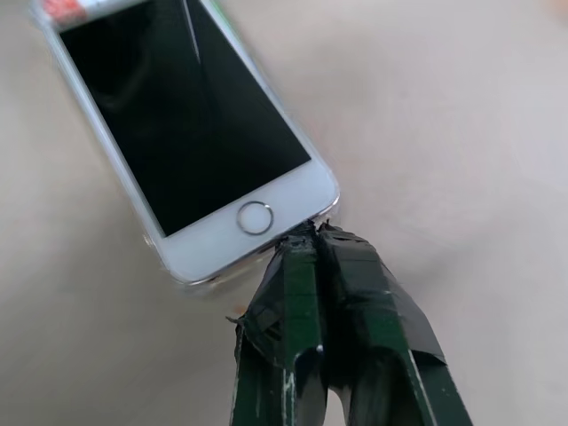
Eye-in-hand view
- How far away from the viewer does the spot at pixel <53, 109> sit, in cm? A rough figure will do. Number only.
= 11
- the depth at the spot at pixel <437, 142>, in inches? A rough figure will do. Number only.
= 5
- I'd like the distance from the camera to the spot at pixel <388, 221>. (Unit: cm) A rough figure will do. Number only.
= 11
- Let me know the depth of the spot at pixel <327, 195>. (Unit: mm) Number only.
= 106
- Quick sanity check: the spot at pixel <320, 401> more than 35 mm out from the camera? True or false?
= true
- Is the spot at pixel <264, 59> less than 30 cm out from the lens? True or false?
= true
